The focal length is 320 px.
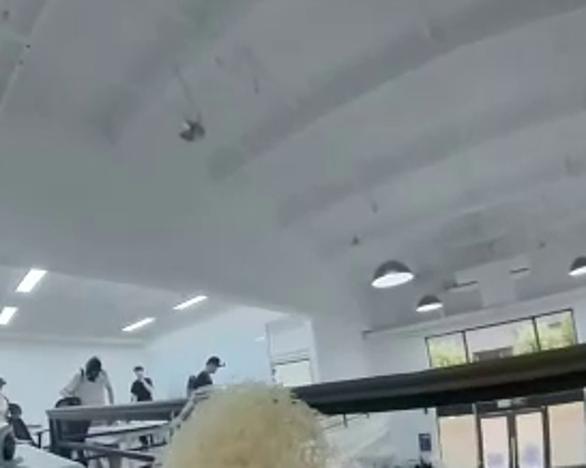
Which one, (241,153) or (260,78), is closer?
(260,78)

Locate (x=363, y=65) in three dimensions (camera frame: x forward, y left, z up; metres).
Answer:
(3.277, -0.708, 1.620)

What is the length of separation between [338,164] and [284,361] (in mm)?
3440

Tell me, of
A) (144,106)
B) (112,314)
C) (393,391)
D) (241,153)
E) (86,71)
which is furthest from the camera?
(112,314)

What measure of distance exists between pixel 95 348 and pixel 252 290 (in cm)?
334.1

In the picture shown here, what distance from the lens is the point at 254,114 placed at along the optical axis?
3.539m

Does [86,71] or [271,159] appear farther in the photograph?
[271,159]

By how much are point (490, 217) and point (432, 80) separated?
2830mm

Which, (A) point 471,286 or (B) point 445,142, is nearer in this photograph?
(B) point 445,142

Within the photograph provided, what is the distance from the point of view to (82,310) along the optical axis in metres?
5.138

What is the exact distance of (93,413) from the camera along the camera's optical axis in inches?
50.80

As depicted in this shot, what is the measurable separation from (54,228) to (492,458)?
863.0 centimetres

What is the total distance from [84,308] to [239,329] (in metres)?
2.992

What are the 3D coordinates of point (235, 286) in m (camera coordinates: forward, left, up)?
(4.357, 0.765, -0.687)

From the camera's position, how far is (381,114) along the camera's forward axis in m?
3.865

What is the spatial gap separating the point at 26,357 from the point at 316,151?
6198mm

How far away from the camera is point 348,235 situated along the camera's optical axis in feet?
18.776

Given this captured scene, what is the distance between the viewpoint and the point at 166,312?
18.247 feet

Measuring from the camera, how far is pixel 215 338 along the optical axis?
18.631 ft

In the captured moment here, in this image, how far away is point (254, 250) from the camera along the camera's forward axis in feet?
15.493

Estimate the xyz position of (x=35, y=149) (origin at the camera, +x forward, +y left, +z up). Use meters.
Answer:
(2.523, 2.246, 0.960)

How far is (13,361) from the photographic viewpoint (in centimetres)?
440.8

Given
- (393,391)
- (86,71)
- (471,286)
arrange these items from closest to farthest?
(393,391)
(86,71)
(471,286)
